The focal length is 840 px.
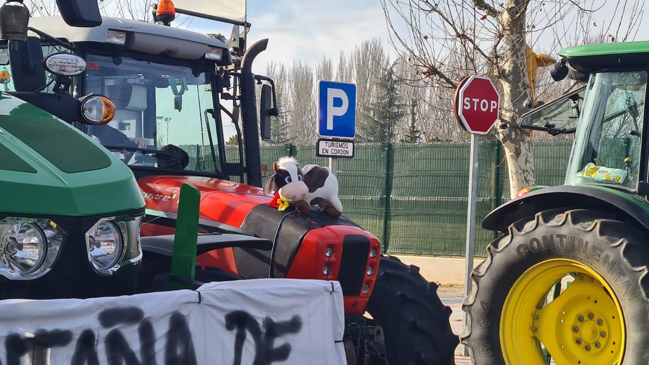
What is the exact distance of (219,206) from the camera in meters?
4.88

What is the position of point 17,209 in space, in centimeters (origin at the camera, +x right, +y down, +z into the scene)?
(-107, 9, 294)

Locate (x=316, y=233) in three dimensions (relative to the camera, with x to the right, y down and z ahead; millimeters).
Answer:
(-44, 266, 4410)

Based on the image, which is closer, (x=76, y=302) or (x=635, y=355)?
(x=76, y=302)

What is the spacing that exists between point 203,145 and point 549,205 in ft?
7.63

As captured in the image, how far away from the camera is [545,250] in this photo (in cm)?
500

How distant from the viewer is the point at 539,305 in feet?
17.1

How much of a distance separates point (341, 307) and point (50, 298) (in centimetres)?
128

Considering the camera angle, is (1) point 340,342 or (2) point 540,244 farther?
(2) point 540,244

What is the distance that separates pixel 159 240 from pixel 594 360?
263 centimetres

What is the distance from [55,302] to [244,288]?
31.4 inches

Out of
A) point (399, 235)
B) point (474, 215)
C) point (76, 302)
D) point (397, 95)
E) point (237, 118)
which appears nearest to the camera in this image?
point (76, 302)

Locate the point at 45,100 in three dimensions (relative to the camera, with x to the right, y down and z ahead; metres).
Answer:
(-1.33, -0.39, 4.02)

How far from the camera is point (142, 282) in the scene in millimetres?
3680

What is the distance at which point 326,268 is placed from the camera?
438 centimetres

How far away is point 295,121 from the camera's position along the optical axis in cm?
5707

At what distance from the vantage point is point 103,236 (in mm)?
3171

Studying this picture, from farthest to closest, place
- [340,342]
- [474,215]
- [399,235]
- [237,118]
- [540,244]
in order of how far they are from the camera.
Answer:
[399,235]
[474,215]
[237,118]
[540,244]
[340,342]

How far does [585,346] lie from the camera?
491 cm

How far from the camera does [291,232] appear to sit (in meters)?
4.48

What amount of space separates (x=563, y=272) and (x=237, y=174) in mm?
2303

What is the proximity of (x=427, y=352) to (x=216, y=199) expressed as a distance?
1.50 metres
